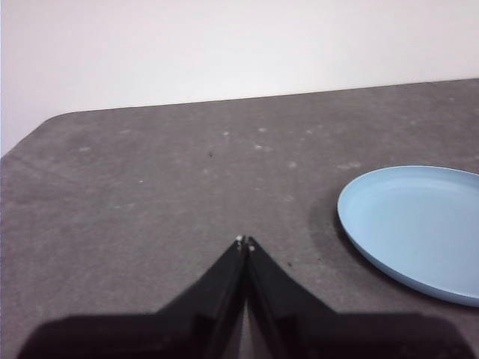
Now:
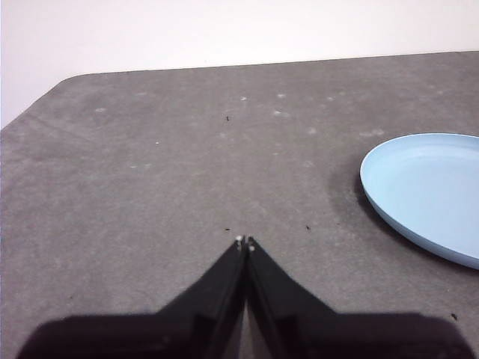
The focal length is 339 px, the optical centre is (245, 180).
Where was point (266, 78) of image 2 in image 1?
[247, 113]
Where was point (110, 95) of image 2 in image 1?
[94, 133]
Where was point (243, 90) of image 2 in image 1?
[225, 125]
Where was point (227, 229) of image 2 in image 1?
hidden
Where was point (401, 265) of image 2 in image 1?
[380, 300]
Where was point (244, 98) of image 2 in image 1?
[226, 133]
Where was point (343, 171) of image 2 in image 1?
[322, 205]
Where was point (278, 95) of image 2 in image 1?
[259, 129]
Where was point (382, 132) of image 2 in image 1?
[359, 164]
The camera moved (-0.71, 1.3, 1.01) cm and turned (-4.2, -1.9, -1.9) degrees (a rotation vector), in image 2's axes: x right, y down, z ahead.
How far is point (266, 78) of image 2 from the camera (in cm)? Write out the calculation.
Same point in image 1: (247, 113)
Lens distortion: small
With the camera's turn undone = (247, 113) rotated by (4.2, 1.9, 1.9) degrees = (261, 87)
Shift in y = 87 - 78 = 9 px, too small to triangulate
Estimated depth ≈ 65.6 cm
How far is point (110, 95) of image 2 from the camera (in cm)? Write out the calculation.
Same point in image 1: (94, 133)
Lens distortion: small
With the camera's turn undone = (94, 133) rotated by (4.2, 1.9, 1.9) degrees = (107, 103)
Shift in y = 103 - 95 = 8 px, too small to triangulate
Estimated depth ≈ 61.2 cm
